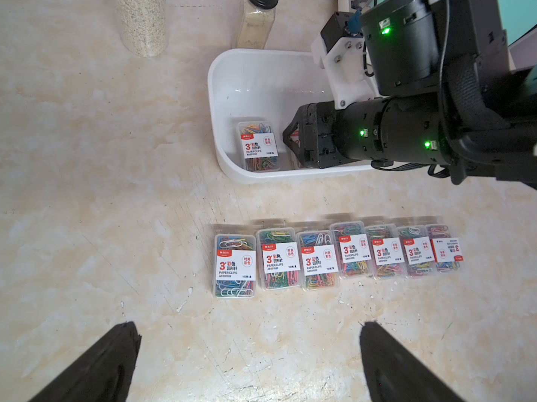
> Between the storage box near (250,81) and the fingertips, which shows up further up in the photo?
The storage box near (250,81).
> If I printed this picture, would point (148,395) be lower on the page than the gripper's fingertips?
Yes.
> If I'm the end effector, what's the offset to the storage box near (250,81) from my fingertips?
1.2 cm right, 6.3 cm up and 33.6 cm forward.
